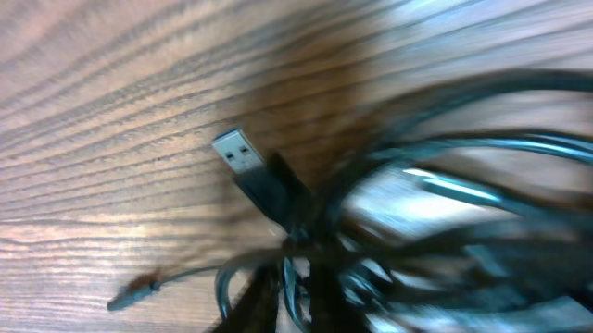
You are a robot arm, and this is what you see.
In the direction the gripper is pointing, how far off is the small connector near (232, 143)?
About 1.5 inches.
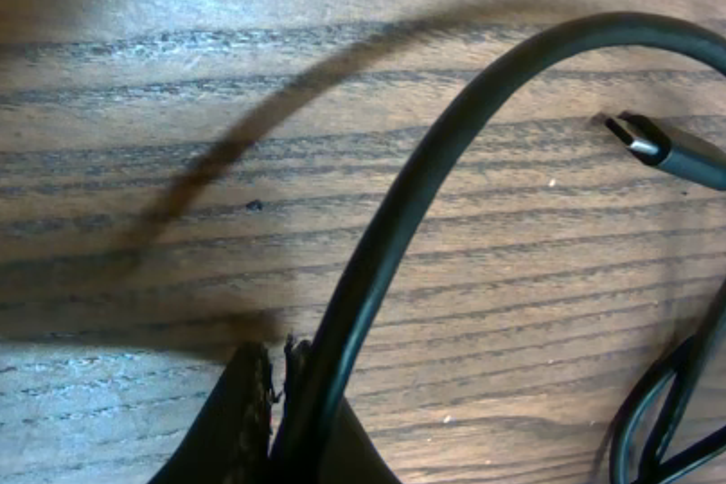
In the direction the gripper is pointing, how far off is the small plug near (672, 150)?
About 1.3 inches.
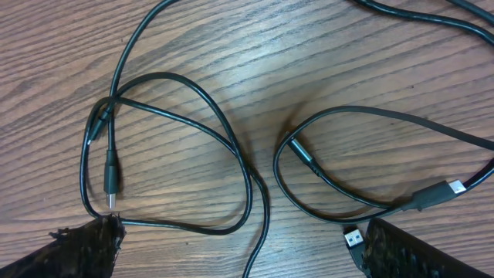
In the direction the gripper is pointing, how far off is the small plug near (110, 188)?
About 4.0 inches.
